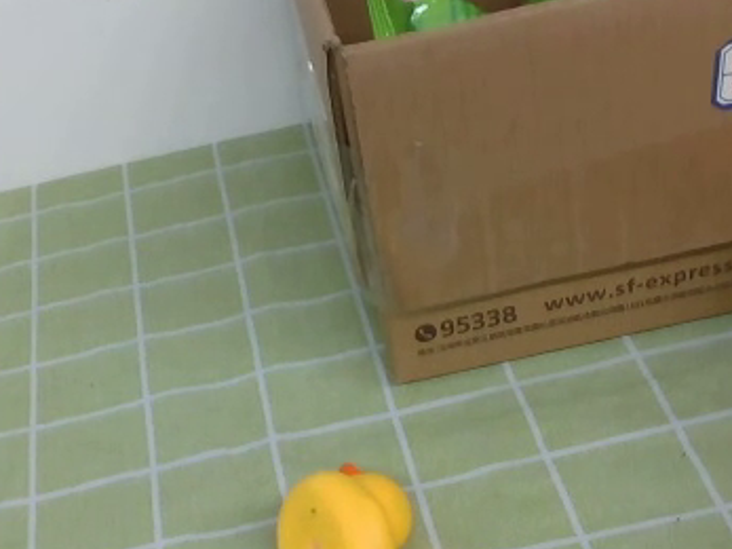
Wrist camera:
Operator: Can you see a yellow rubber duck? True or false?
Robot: true
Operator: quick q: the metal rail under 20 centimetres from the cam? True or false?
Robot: not visible
